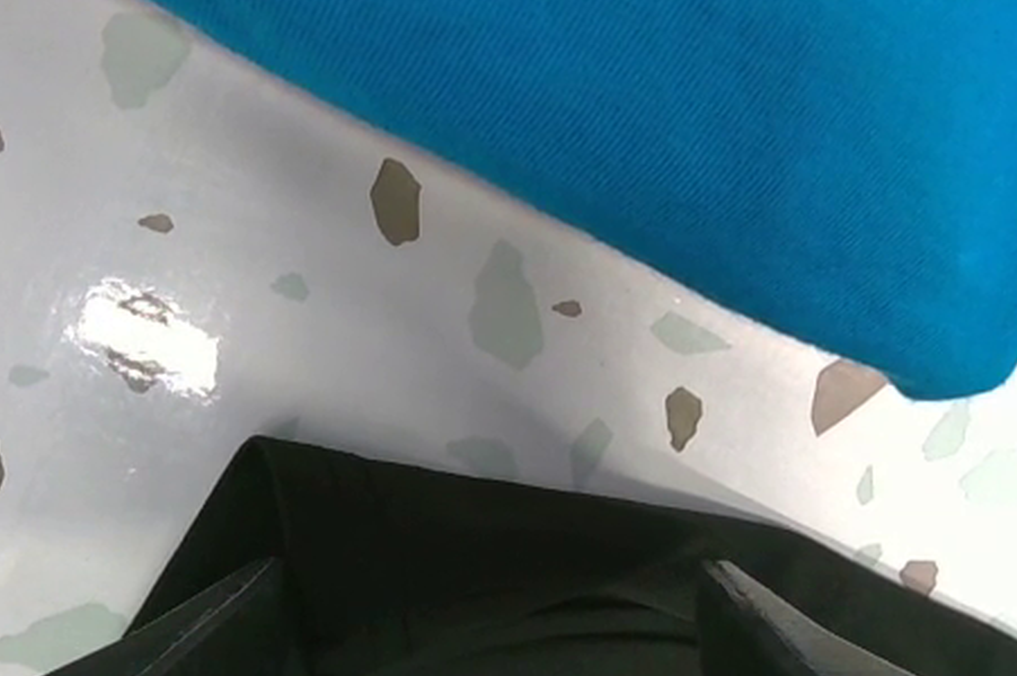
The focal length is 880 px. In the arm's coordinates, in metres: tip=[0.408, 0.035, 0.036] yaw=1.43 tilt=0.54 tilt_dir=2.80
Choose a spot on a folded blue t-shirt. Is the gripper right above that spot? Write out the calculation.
Folded blue t-shirt: at (709, 91)
Spot straight below the gripper: (484, 526)
Error right in the picture ≈ 0.017 m
Error up in the picture ≈ 0.074 m
Picture right, in the arm's axes = (cos(yaw), sin(yaw)) = (cos(1.43), sin(1.43)) = (0.140, 0.990)
Picture up, in the arm's axes = (-sin(yaw), cos(yaw)) = (-0.990, 0.140)
Move = error right * picture right + error up * picture up = 0.017 * (0.140, 0.990) + 0.074 * (-0.990, 0.140) = (-0.071, 0.027) m
Goal = tip + move = (0.408, 0.035) + (-0.071, 0.027) = (0.337, 0.062) m
Distance to move = sqrt((-0.071)^2 + 0.027^2) = 0.076 m
Lined up (within 0.02 m)? 0.076 >= 0.02, so no
